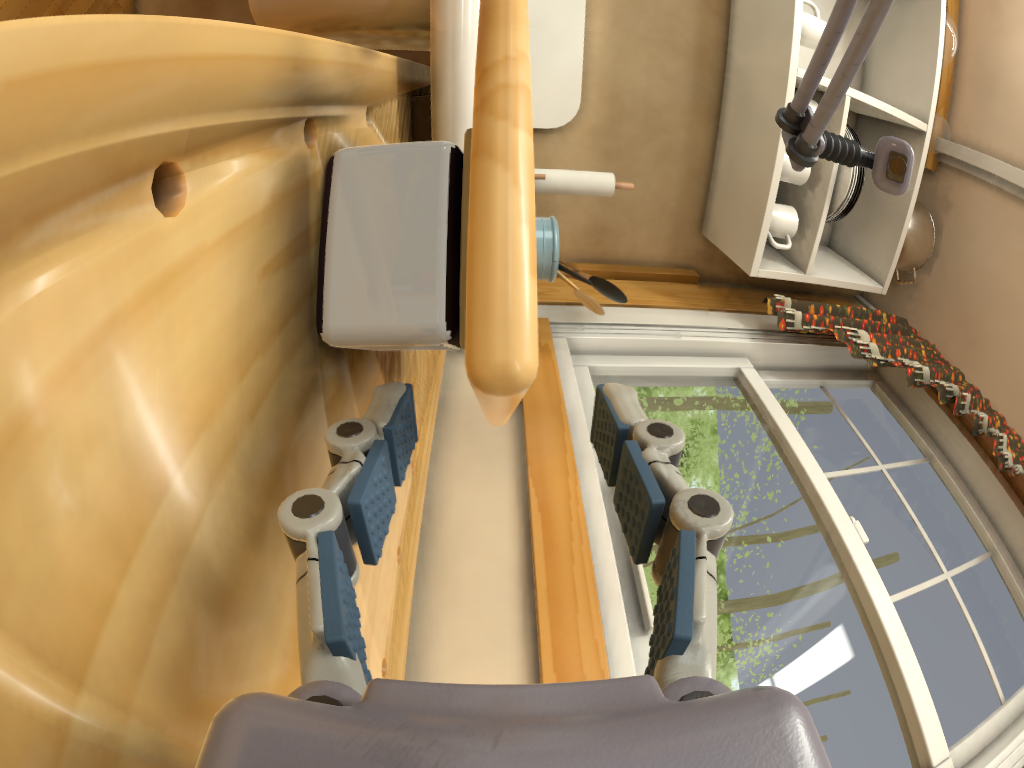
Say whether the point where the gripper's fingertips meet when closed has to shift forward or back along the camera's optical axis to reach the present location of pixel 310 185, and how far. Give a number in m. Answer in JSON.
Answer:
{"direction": "forward", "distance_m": 0.040}

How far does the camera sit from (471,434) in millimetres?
663

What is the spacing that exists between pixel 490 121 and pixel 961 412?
107.4 centimetres

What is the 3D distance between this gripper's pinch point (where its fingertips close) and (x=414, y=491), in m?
0.348

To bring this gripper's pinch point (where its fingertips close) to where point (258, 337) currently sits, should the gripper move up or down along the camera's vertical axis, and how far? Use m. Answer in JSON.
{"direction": "up", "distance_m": 0.033}

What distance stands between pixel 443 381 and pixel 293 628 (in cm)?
62.0

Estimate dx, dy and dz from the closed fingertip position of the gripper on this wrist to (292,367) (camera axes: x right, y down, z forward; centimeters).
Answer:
(-9.0, -2.3, 3.5)

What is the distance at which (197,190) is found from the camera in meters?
0.099

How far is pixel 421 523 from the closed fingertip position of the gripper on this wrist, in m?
0.436

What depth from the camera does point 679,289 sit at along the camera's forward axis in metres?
1.067

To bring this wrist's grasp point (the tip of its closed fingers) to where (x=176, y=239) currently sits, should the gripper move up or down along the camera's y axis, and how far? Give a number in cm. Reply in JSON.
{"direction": "up", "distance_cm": 5.5}

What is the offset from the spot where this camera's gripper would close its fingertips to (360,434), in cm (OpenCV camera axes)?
(-3.8, -0.3, -2.2)

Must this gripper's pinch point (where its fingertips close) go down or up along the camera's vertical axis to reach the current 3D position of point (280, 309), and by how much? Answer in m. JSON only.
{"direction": "up", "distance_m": 0.046}

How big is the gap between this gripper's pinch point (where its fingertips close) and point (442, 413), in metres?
0.570

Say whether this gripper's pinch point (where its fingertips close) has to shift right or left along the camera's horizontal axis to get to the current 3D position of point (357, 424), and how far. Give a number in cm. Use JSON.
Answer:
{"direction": "left", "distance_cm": 4.1}

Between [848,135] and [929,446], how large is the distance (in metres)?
0.720

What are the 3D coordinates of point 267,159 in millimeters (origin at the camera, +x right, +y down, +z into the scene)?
(-90, -83, 137)

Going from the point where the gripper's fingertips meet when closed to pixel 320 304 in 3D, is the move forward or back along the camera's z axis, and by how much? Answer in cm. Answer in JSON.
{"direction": "forward", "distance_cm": 5.4}

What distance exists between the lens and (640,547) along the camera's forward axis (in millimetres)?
102

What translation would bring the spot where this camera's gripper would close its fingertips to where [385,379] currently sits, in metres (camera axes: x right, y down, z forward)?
(-0.096, -0.020, 0.202)
